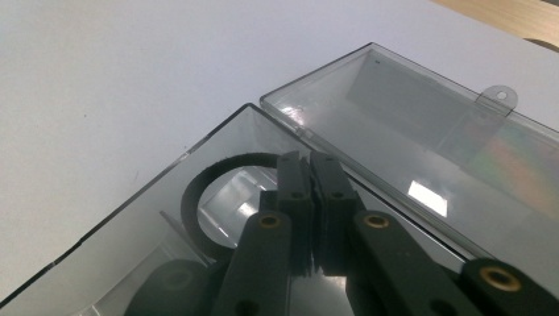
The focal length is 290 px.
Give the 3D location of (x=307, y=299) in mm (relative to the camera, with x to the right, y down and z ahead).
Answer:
(13, 62, 125)

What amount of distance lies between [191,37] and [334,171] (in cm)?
18.7

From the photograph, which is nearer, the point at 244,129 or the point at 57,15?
the point at 244,129

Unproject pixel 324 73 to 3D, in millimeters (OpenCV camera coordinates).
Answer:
(32, -59, 197)

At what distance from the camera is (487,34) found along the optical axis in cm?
21.0

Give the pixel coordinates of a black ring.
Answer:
(198, 198)

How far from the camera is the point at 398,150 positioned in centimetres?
16.3

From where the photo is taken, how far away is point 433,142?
0.164 metres

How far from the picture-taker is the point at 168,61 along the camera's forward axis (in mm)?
211

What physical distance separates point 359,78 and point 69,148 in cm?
19.0

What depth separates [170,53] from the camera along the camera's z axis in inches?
8.47

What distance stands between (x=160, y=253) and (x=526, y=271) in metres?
0.170

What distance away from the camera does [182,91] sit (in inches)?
7.67

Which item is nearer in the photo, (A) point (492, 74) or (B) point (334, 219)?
(B) point (334, 219)

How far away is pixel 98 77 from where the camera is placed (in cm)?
20.6

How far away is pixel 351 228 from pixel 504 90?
17.3 centimetres

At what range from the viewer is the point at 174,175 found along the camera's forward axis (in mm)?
118

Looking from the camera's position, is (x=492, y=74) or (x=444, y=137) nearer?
(x=444, y=137)
